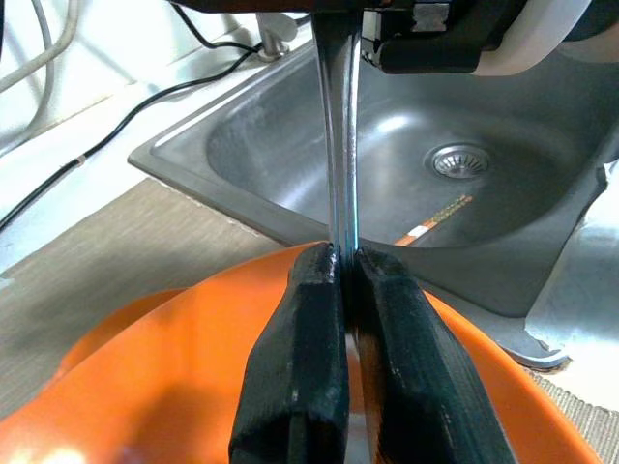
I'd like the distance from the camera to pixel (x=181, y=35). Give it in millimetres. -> It's 493 mm away.
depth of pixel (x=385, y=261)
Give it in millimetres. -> About 87 mm.
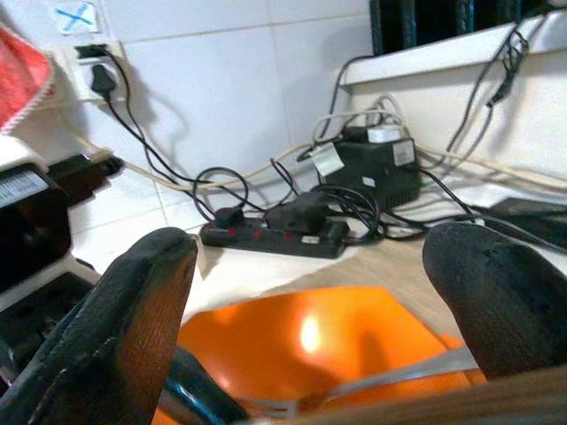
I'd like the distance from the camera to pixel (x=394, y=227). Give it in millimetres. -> It's 491 mm away.
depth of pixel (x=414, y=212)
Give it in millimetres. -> About 539 mm.
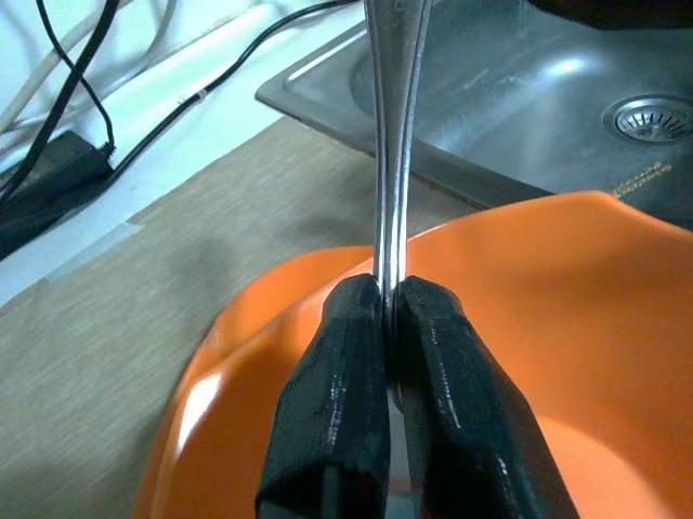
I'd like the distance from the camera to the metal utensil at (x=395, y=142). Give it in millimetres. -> It's 103 mm away.
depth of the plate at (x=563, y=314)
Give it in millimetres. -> About 151 mm.
